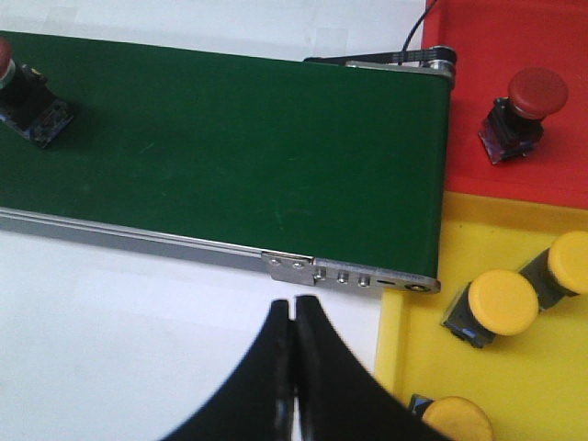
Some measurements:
Query: Does the width of the yellow button located at column 503, row 300 exceed 9 cm? Yes or no?
Result: no
Query: For a two-finger grasp, how wide is the red button located at column 537, row 91? No need to be exact.
Result: I'd estimate 4 cm.
Query: i need the depth for the yellow button located at column 503, row 300
No need to be exact.
Result: Looks like 26 cm.
Query: I'd like to know the distance between the red button located at column 537, row 91 and the yellow tray located at column 527, row 378. No need to be exact.
Result: They're about 20 cm apart.
Query: Can you tell how far the orange-yellow cap located at column 452, row 415 is from the camera? No need to be exact.
Result: Roughly 24 cm.
